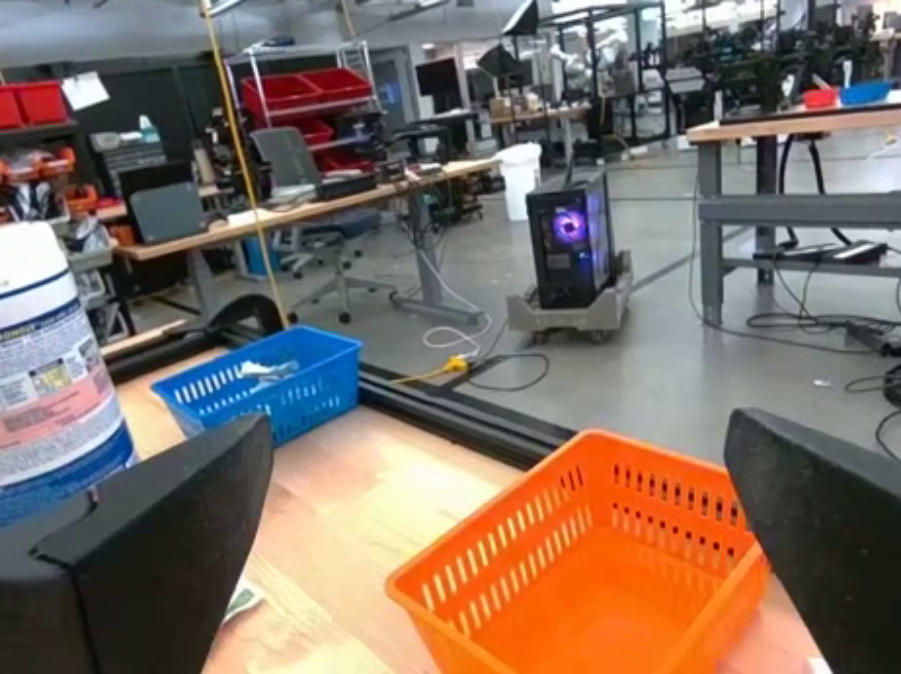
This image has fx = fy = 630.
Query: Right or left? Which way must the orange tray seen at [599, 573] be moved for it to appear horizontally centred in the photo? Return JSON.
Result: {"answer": "left"}
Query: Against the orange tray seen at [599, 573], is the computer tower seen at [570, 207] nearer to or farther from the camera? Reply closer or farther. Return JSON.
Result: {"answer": "farther"}
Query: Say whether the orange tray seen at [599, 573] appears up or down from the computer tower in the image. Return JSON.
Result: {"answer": "down"}
